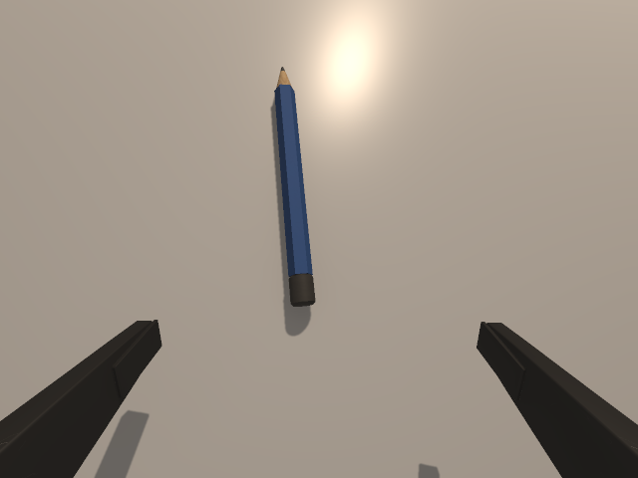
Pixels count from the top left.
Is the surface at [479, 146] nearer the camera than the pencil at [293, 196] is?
No.
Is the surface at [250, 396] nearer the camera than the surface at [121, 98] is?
Yes.
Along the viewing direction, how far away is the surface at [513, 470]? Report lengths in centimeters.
12.7
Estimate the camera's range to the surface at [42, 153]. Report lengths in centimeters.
14.1
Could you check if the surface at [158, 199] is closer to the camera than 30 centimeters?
Yes.
